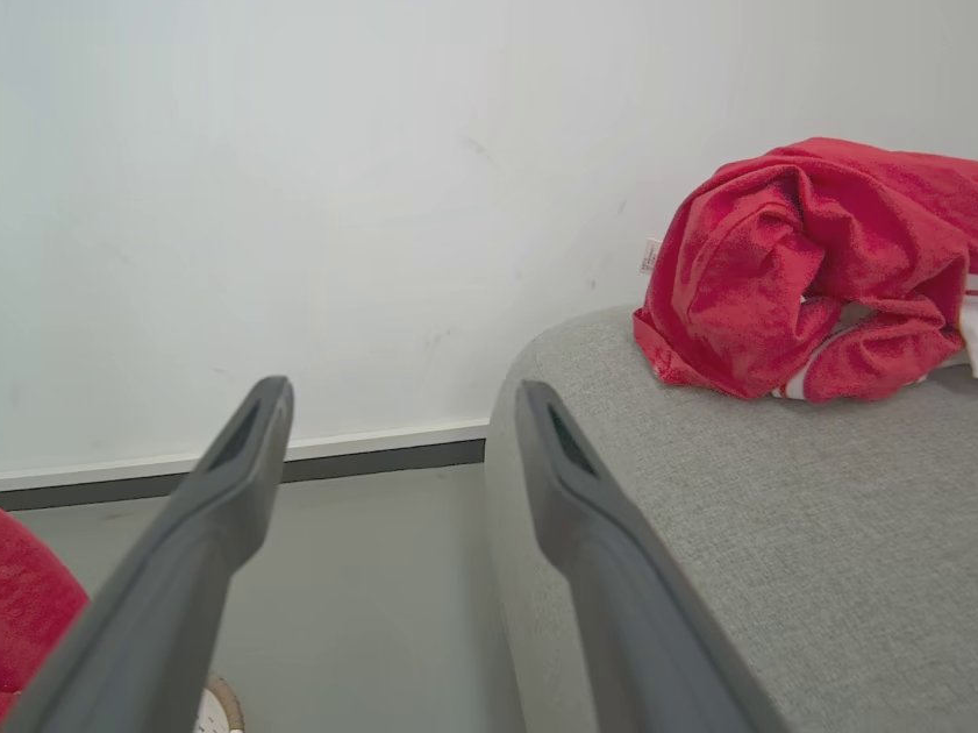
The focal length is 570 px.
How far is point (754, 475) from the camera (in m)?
0.27
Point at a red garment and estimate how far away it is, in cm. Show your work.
Location: (834, 222)
Opposite edges: (893, 392), (916, 153)
Size in pixels = √((916 - 893)² + (392 - 153)²) = 240 px
Real size ≈ 11.3 cm
Distance from the camera = focal length · real size / size in pixels = 570 · 11.3 / 240 = 26.8 cm
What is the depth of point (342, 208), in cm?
64.2
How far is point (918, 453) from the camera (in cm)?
25.0
